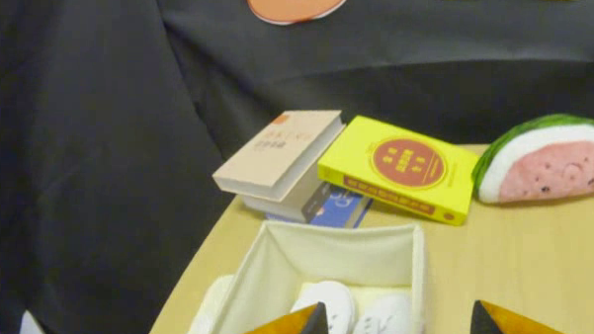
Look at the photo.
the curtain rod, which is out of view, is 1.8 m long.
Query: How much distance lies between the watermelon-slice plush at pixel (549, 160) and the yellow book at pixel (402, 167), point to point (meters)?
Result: 0.249
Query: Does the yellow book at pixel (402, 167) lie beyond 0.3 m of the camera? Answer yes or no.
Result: Yes.
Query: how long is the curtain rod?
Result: 1.8 m
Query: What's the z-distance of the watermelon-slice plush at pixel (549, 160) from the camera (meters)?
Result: 0.379
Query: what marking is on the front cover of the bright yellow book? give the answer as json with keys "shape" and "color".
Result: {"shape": "round", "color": "red"}
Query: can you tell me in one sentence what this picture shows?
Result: a wooden table in front of a dark cloth holds some stacked books, a watermelon-slice plush and an open cream box with white things inside.
